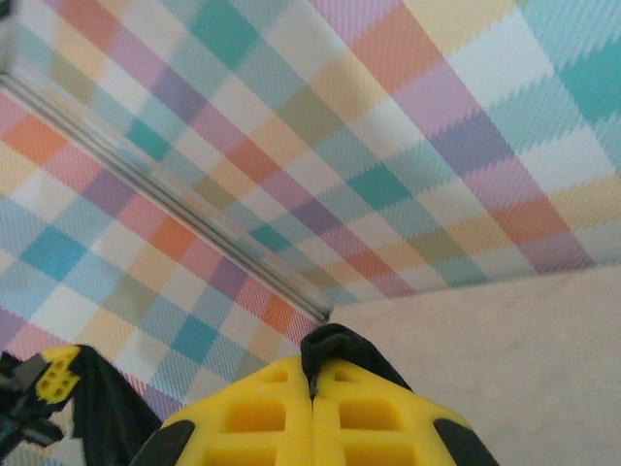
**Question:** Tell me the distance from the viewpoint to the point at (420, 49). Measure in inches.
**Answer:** around 18.4 in

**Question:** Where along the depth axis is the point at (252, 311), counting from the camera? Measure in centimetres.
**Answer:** around 100.9 cm

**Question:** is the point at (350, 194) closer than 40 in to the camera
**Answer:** yes

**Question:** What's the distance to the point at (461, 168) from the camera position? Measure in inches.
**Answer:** around 22.9 in

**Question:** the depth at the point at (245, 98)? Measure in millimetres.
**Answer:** around 625 mm

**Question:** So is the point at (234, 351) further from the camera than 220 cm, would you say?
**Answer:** no

